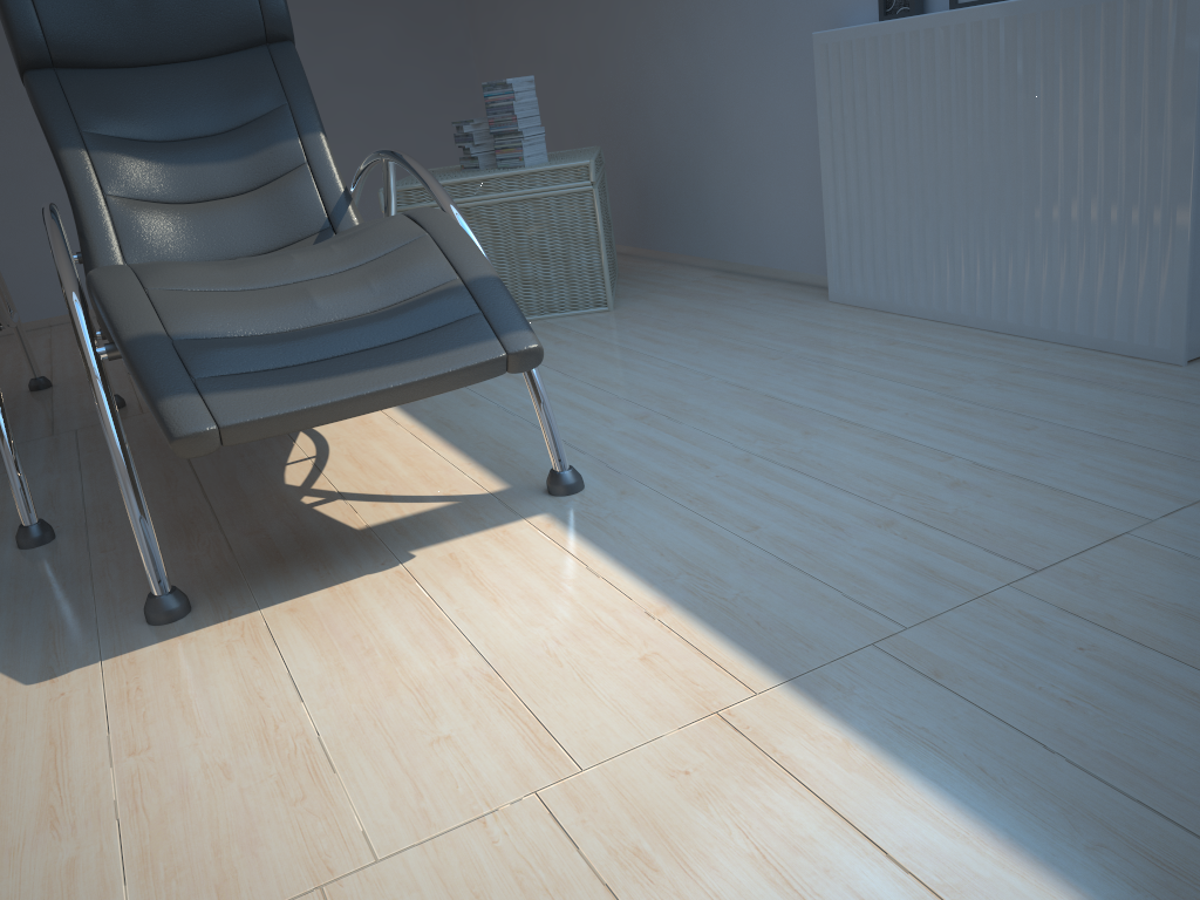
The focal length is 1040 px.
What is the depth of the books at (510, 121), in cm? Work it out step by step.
Edge pixels: (507, 78), (525, 166)
True span ≈ 31.6 cm
Span in pixels = √((525 - 507)² + (166 - 78)²) = 90 px
Distance = focal length × true span / span in pixels = 1040 × 31.6 / 90 = 365.2 cm
